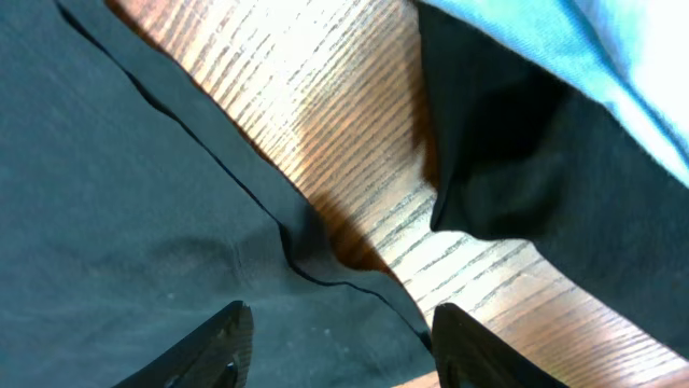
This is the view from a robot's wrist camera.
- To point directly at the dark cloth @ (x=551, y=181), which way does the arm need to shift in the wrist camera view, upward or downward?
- up
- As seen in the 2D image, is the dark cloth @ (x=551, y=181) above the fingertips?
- yes
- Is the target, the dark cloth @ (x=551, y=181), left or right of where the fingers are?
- right
